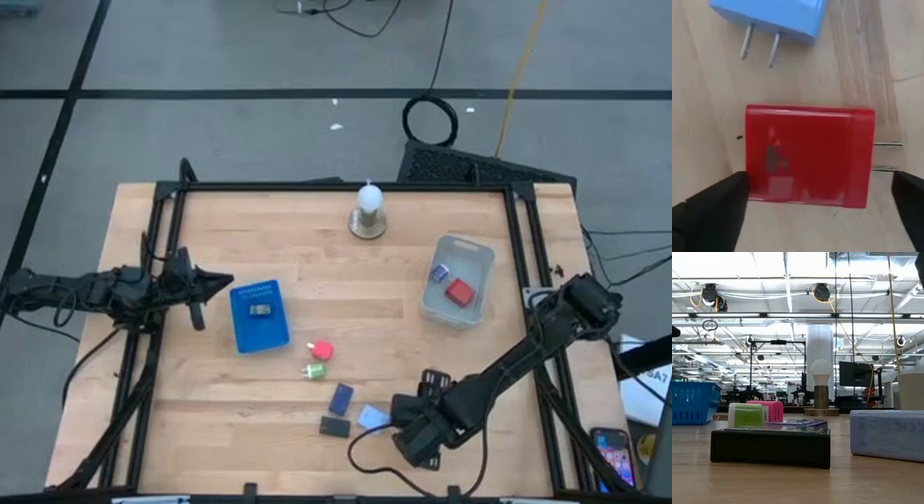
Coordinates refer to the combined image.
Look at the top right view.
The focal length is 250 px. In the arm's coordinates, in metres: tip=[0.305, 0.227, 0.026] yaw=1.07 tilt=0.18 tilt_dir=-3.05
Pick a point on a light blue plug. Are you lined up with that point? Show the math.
Light blue plug: pixel (772, 16)
Going straight down, the gripper lands at: (820, 181)
Offset right in the image ≈ -0.019 m
Offset up in the image ≈ 0.066 m
Image right, in the arm's axes = (cos(yaw), sin(yaw)) = (cos(1.07), sin(1.07)) = (0.480, 0.877)
Image up, in the arm's axes = (-sin(yaw), cos(yaw)) = (-0.877, 0.480)
Move = offset right * image right + offset up * image up = -0.019 * (0.480, 0.877) + 0.066 * (-0.877, 0.480) = (-0.067, 0.015) m
Goal = tip + move = (0.305, 0.227) + (-0.067, 0.015) = (0.238, 0.242) m
Distance to move = sqrt((-0.067)^2 + 0.015^2) = 0.069 m
Lined up (within 0.02 m)? 0.069 >= 0.02, so no
